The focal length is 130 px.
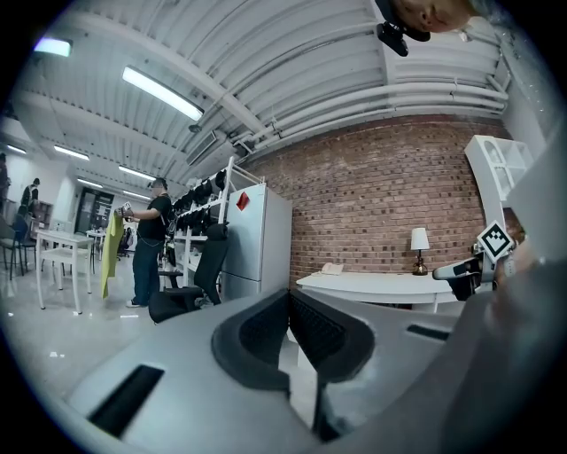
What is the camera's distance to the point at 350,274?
1.08m

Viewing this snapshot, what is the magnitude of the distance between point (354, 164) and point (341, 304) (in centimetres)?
163.5

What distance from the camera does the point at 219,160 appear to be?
90.90 inches

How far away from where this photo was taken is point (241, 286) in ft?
3.56

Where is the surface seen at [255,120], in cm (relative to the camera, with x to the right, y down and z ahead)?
(-46.1, -159.9, 170.4)

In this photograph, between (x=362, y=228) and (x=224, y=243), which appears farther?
(x=362, y=228)

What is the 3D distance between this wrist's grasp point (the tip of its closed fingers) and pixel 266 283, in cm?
110.5

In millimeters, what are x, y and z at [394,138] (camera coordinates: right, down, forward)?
(1234, -982, 1110)

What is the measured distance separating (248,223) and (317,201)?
817 millimetres

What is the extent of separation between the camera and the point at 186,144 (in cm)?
217.2

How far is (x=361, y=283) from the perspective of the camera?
30.99 inches

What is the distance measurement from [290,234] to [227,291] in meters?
0.89

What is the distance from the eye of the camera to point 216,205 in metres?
1.45

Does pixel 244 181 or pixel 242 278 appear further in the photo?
pixel 244 181

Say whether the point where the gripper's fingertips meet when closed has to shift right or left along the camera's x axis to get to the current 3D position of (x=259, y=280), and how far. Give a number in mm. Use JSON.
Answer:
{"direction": "left", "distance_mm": 224}

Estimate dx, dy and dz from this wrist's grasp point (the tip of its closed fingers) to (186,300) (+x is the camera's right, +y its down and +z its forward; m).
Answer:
(-0.635, 0.421, 0.555)

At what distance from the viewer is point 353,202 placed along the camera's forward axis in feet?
4.22

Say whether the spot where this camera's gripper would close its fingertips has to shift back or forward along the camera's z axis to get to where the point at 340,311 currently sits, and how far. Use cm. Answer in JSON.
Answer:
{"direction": "back", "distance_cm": 4.8}

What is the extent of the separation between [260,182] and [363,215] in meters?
1.42

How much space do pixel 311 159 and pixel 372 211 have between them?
101.1 centimetres

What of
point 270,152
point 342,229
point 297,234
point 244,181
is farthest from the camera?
point 270,152

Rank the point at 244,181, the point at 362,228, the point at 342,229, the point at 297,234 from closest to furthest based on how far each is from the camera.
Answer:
the point at 362,228, the point at 342,229, the point at 297,234, the point at 244,181

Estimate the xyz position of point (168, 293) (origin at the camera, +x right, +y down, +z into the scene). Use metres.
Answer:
(-0.699, 0.406, 0.596)

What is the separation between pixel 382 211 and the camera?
3.692 feet

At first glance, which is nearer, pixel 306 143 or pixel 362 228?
pixel 362 228

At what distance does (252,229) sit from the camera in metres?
1.12

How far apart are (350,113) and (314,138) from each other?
1.891 ft
